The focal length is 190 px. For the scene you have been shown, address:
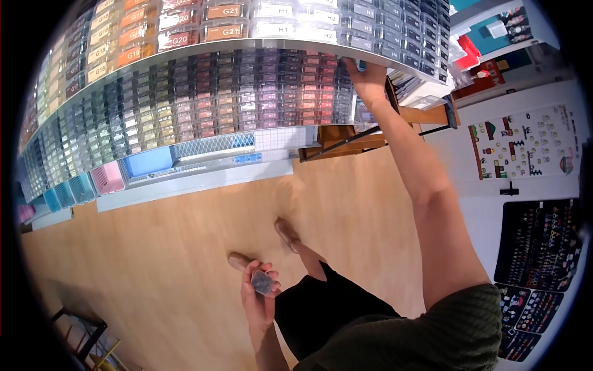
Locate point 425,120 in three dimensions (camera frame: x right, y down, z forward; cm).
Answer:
(38.3, -20.6, 50.1)

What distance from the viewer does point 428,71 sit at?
197 mm

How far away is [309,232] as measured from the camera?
122.2cm

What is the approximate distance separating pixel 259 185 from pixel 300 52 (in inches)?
34.68

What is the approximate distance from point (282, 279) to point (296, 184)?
605 mm

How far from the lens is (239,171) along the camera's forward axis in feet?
3.419

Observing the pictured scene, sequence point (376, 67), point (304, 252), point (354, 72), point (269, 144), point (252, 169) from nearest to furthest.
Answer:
point (376, 67) → point (354, 72) → point (269, 144) → point (304, 252) → point (252, 169)

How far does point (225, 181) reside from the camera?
1.028m

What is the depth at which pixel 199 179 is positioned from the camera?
3.234 feet

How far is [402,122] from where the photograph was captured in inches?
11.82

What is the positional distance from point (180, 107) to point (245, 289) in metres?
0.372

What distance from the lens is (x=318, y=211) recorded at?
1258 mm

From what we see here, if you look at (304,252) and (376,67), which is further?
(304,252)

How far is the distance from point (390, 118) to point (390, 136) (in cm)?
3.5

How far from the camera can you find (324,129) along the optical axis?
36.28 inches

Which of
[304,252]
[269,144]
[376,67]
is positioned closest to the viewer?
[376,67]

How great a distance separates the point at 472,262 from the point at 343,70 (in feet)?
1.430

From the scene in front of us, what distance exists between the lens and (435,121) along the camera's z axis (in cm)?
52.8

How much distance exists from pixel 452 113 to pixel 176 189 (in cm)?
144.1

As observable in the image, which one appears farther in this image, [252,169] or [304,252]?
[252,169]

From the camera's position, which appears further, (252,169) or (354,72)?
(252,169)

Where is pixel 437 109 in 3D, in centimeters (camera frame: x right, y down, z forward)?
(47.8, -27.3, 53.1)

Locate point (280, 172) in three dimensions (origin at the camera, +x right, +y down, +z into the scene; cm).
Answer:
(-15.4, -7.3, 115.1)
